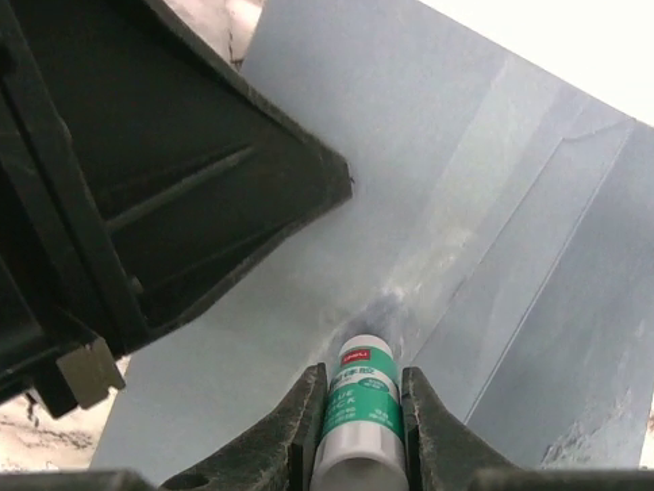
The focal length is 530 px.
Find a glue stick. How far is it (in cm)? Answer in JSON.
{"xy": [358, 488], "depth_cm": 10.1}
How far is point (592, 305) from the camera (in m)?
0.172
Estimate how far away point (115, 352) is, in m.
0.094
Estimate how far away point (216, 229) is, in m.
0.120
